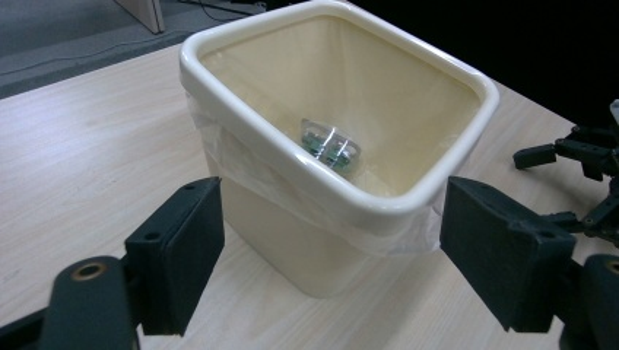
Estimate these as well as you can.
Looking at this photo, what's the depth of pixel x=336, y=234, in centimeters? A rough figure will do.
About 16 cm from the camera.
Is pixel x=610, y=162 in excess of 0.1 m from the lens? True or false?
True
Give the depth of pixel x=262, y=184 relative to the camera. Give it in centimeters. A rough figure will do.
About 17 cm.
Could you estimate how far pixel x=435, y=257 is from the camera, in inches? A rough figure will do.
11 in or so.
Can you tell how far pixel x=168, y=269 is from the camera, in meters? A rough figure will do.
Around 0.07 m.
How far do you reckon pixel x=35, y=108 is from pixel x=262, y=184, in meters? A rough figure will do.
Close to 0.31 m.
